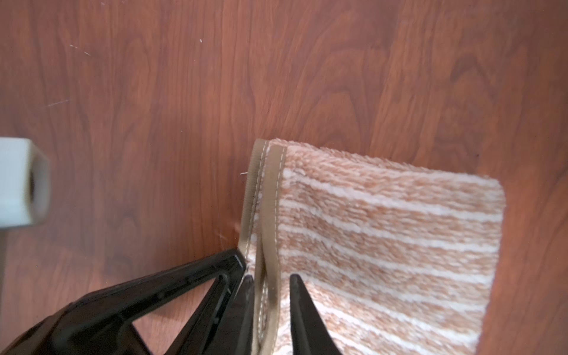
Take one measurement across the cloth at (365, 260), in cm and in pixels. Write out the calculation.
Physical span ≈ 14.4 cm
Edge pixels: (239, 243), (493, 278)
Span in the image = sqrt((493 - 239)^2 + (278 - 243)^2) = 256 px
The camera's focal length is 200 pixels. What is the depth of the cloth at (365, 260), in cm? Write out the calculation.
Distance = focal length * physical span / span in the image = 200 * 14.4 / 256 = 11.2 cm
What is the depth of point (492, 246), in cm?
10.5
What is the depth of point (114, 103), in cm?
13.8
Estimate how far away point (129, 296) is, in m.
0.078
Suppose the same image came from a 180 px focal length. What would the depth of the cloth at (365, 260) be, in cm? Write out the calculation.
Distance = focal length * physical span / span in the image = 180 * 14.4 / 256 = 10.1 cm
